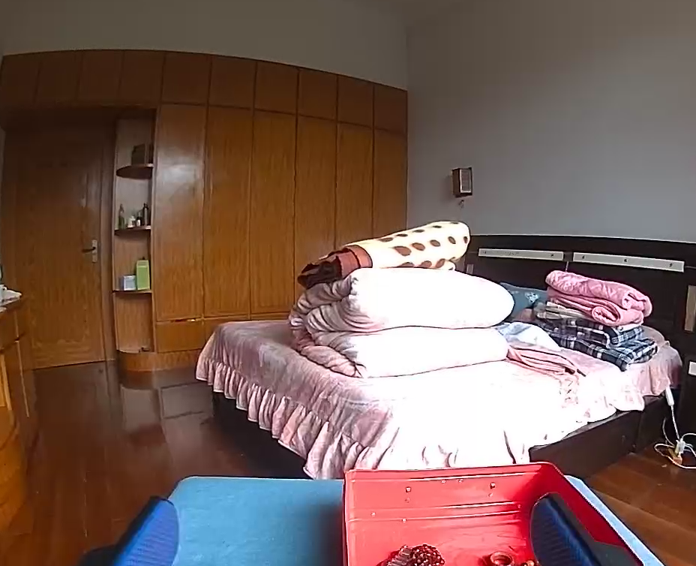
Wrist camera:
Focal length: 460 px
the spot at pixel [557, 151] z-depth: 288 cm
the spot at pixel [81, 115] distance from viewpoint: 307 cm
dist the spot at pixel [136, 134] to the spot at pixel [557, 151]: 316 cm
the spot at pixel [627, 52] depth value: 233 cm
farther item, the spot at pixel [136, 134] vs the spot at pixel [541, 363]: The spot at pixel [136, 134]
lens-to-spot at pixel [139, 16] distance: 305 cm
